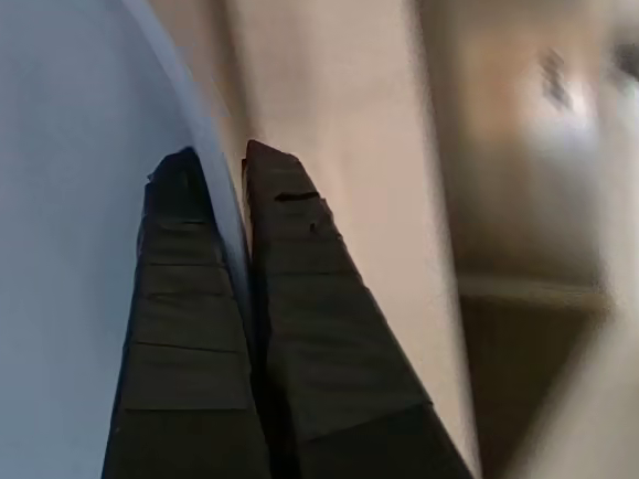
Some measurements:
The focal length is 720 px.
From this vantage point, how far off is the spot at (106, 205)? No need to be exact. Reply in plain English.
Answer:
From the viewpoint of this photo, the spot at (106, 205) is 15 centimetres away.
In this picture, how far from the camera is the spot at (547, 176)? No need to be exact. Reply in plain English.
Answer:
The range from the camera to the spot at (547, 176) is 86 centimetres.
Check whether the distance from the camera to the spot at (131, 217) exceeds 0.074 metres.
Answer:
Yes
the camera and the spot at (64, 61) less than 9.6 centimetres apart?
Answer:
No
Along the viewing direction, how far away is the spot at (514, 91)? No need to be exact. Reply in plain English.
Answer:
The spot at (514, 91) lies at roughly 84 centimetres from the camera.
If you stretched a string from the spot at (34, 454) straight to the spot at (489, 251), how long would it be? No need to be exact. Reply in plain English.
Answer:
The direct distance between the spot at (34, 454) and the spot at (489, 251) works out to 82 centimetres.
